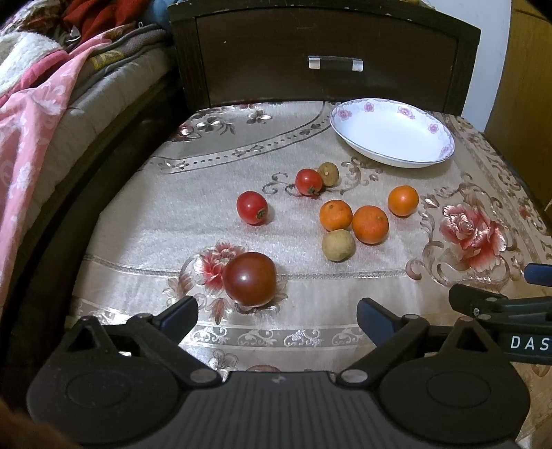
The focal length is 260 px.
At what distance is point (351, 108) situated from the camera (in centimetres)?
35.1

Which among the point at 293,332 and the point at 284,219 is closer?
the point at 293,332

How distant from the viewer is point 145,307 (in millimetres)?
195

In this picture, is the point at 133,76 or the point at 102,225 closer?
the point at 102,225

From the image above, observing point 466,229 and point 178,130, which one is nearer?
point 466,229

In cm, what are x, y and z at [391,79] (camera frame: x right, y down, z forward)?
(19.7, -27.8, 35.2)

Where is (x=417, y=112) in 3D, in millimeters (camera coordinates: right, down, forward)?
(224, -203, 330)

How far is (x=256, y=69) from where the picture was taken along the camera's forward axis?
1.196 feet

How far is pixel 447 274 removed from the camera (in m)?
0.201

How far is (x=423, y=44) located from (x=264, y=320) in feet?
1.566

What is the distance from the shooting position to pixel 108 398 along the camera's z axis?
4.3cm

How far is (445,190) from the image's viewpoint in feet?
0.875

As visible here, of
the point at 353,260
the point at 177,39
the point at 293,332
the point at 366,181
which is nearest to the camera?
the point at 293,332

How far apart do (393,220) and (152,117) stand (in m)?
0.378

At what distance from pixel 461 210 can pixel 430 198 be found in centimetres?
4.2

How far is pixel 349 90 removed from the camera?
0.381m

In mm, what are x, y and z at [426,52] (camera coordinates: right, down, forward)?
(256, -320, 296)

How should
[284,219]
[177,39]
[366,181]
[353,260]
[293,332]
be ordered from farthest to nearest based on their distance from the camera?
[177,39] → [366,181] → [284,219] → [353,260] → [293,332]

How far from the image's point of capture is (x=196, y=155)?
0.329 metres

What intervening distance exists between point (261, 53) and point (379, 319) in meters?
0.419

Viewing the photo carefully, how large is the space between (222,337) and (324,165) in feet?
0.653

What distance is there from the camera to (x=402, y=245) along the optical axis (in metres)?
0.226

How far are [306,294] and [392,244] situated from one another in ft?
0.317
